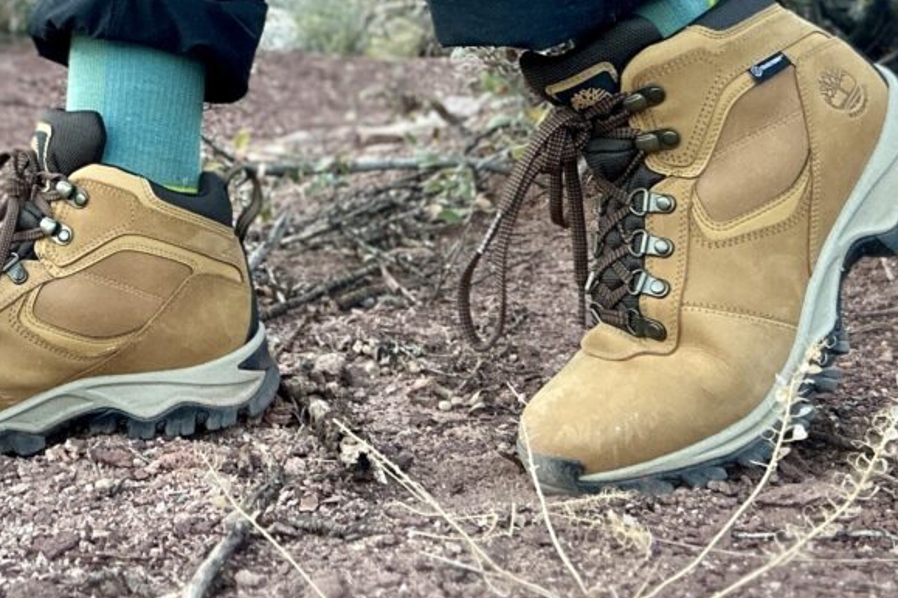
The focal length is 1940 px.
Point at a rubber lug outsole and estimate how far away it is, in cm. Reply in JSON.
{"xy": [33, 442], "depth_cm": 114.7}
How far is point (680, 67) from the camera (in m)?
1.048
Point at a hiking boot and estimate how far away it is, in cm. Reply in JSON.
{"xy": [709, 233], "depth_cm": 106.0}
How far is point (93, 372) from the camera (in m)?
1.152
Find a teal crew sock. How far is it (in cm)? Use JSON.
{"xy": [141, 107], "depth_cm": 116.5}
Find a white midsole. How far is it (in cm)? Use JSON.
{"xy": [89, 398], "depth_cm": 115.6}
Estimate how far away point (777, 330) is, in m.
1.046
